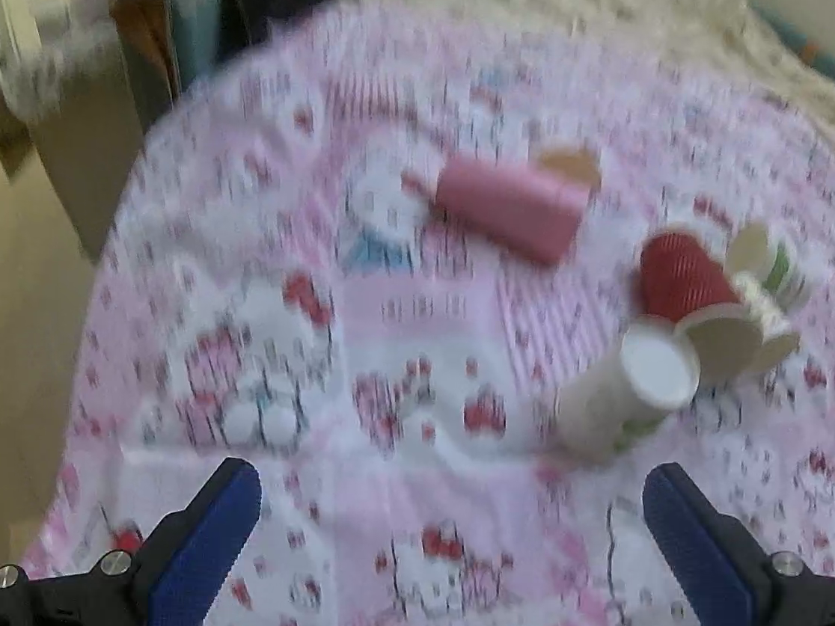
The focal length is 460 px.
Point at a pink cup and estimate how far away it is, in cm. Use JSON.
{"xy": [532, 210], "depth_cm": 34.7}
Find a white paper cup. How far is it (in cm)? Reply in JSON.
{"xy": [649, 375], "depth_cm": 22.7}
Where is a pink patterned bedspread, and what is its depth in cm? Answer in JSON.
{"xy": [441, 594], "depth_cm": 21.1}
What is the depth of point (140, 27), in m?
0.287
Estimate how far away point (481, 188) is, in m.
0.351
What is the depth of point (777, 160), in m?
0.579
